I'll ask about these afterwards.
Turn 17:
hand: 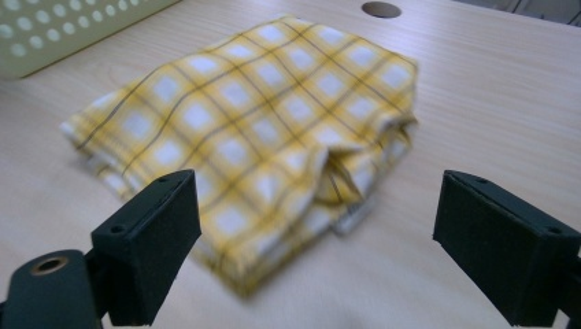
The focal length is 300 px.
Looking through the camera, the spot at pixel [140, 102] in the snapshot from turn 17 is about 18.4 centimetres away.
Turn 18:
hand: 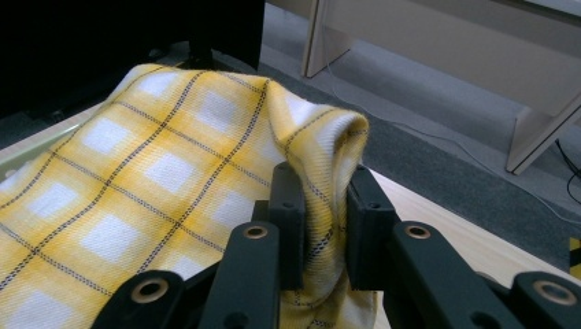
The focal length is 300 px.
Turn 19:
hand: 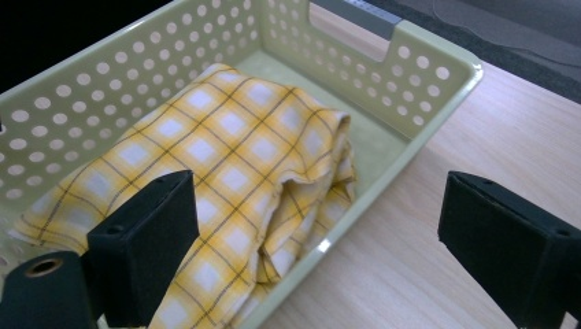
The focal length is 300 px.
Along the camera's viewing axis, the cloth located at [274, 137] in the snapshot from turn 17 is 19.3 centimetres out.
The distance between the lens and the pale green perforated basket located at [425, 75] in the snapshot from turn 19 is 20.4 centimetres.
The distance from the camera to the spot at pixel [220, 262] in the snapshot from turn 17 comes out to 14.3 centimetres.
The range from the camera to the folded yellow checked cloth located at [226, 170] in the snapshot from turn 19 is 20.5 centimetres.
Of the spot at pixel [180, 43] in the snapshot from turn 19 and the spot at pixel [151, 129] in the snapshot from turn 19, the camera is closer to the spot at pixel [151, 129] in the snapshot from turn 19.
